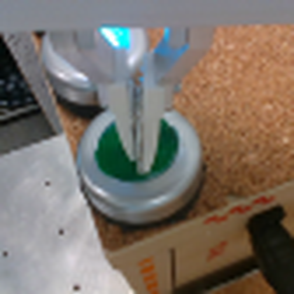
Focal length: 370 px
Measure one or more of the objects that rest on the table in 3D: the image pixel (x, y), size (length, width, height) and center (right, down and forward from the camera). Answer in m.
1. silver round push light: [145, 201], [0.065, 0.056, 0.038], [-0.002, 0.014, 0.203] m

